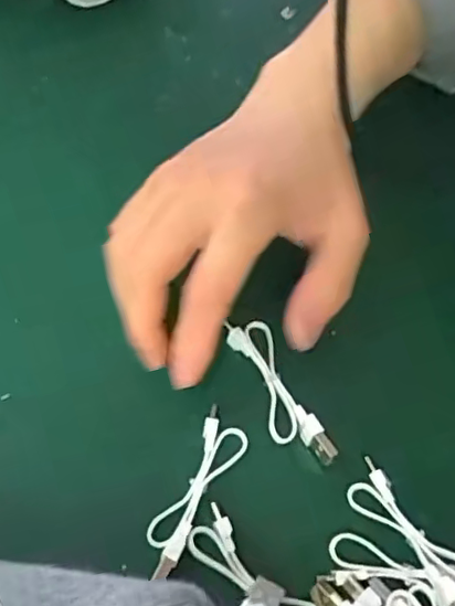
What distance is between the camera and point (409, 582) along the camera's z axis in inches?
10.28

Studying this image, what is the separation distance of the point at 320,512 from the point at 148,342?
0.113 m

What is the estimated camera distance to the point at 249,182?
0.269m

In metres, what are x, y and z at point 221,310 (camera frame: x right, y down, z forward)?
(-0.004, 0.005, 0.266)

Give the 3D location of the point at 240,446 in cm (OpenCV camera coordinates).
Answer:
(0.5, 6.8, 29.0)

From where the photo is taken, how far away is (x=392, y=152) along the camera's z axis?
0.394 meters

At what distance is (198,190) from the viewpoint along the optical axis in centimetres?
27.2

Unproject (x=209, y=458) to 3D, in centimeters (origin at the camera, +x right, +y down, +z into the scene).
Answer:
(-0.9, 7.1, 28.0)

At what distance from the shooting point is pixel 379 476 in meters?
0.281

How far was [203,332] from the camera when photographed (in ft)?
0.875

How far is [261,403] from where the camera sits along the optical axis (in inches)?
12.10

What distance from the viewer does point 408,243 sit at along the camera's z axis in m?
0.383

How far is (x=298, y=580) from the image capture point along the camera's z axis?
0.278m
